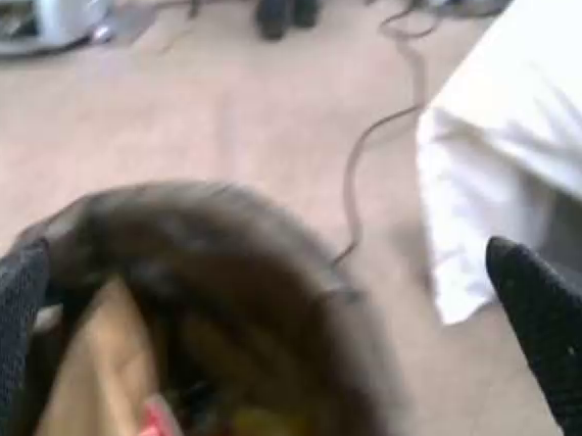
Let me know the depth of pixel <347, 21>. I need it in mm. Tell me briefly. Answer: The camera is separated from pixel <347, 21> by 1873 mm.
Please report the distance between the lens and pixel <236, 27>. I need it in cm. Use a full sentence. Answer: From where the picture was taken, pixel <236, 27> is about 184 cm away.
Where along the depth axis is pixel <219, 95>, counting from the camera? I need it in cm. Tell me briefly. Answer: The range from the camera to pixel <219, 95> is 149 cm.
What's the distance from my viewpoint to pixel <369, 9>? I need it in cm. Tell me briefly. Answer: The distance from the camera to pixel <369, 9> is 195 cm.
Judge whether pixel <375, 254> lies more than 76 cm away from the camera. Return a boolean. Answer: True
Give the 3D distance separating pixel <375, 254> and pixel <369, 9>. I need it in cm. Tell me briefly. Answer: The estimated distance from pixel <369, 9> to pixel <375, 254> is 112 cm.
